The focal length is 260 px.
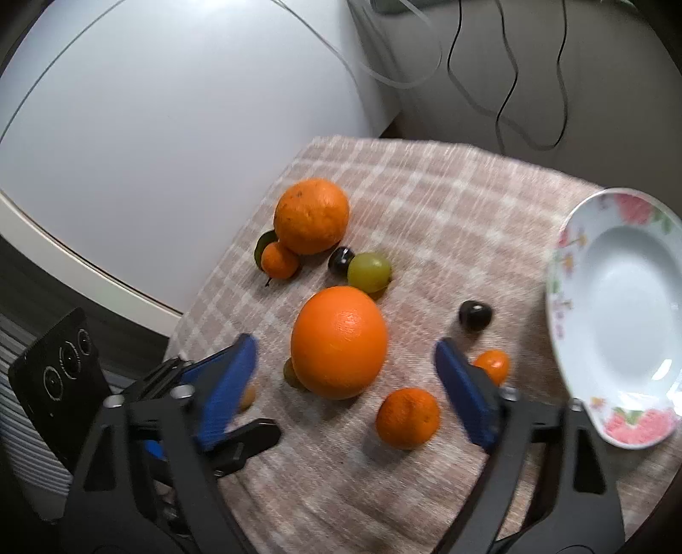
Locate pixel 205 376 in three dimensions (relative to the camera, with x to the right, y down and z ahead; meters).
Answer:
(-0.046, 0.036, 0.075)

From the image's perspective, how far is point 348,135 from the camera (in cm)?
46.1

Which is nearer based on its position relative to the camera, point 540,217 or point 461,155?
point 540,217

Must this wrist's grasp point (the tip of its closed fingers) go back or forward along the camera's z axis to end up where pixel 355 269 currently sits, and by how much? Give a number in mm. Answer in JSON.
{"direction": "forward", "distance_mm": 66}

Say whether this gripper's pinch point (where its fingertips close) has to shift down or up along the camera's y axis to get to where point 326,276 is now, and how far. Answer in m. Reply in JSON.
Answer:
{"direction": "up", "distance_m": 0.030}

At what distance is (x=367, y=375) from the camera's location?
143mm

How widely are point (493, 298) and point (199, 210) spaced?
1.164ft

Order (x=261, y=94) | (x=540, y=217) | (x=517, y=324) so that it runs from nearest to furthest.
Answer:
(x=517, y=324), (x=540, y=217), (x=261, y=94)

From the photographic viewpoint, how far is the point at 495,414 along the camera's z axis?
60 mm

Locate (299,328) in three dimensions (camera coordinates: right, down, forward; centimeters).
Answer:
(-2.6, 3.6, 15.5)

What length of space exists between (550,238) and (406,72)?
47.9cm

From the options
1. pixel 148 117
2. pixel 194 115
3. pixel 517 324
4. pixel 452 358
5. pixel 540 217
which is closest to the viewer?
pixel 452 358

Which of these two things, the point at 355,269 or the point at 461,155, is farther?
the point at 461,155

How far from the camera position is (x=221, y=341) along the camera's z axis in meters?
0.26

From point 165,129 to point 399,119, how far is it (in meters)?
0.53

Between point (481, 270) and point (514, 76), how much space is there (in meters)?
0.39

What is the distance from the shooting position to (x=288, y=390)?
195mm

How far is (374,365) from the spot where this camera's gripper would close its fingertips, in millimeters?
31

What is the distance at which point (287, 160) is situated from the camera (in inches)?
15.33

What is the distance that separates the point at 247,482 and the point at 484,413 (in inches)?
8.51

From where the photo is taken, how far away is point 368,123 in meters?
0.49

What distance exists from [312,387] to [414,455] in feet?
0.27

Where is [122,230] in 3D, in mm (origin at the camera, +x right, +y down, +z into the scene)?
(-277, -49, 243)

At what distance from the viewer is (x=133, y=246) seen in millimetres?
260

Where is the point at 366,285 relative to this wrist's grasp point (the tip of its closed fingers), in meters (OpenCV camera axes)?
(0.016, -0.025, 0.065)

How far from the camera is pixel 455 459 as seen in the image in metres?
0.12
